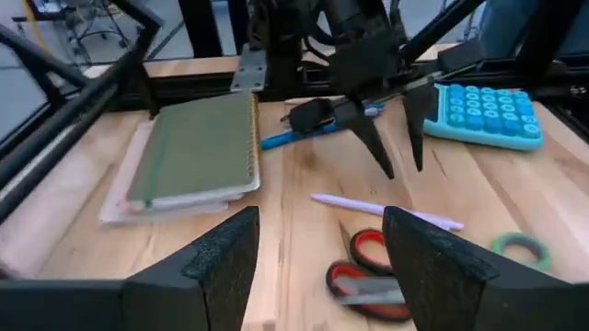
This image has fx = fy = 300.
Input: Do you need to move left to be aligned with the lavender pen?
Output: No
